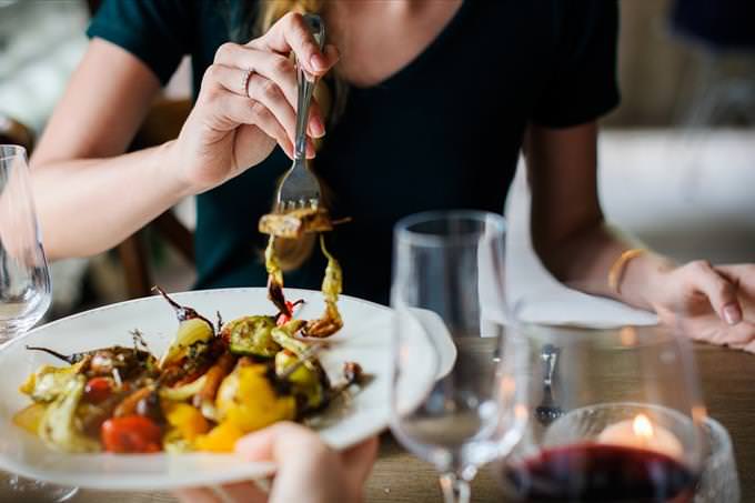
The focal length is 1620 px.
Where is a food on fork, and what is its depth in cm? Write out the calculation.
Pixel: (277, 273)
Edges: (288, 211), (323, 336)
Size in the image = √((323 − 288)² + (336 − 211)²) = 130 px
Real size ≈ 10.2 cm
Distance from the camera = focal length × real size ÷ size in the image = 1620 × 10.2 ÷ 130 = 127.1 cm
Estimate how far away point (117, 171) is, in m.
1.57
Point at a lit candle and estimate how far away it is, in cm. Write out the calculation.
Pixel: (642, 436)
Edges: (603, 430), (681, 444)
Size in the image = √((681 − 603)² + (444 − 430)²) = 79 px
Real size ≈ 5.3 cm
Distance from the camera = focal length × real size ÷ size in the image = 1620 × 5.3 ÷ 79 = 108.7 cm
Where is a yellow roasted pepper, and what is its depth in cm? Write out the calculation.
Pixel: (252, 400)
Edges: (218, 390), (295, 414)
Size in the image = √((295 − 218)² + (414 − 390)²) = 81 px
Real size ≈ 5.7 cm
Distance from the camera = focal length × real size ÷ size in the image = 1620 × 5.7 ÷ 81 = 114.0 cm
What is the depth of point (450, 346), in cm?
102.9
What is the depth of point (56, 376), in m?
1.20
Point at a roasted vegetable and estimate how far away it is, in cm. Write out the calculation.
Pixel: (330, 298)
Edges: (322, 235), (323, 336)
Size in the image = √((323 − 322)² + (336 − 235)²) = 101 px
Real size ≈ 8.0 cm
Distance from the camera = focal length × real size ÷ size in the image = 1620 × 8.0 ÷ 101 = 128.3 cm
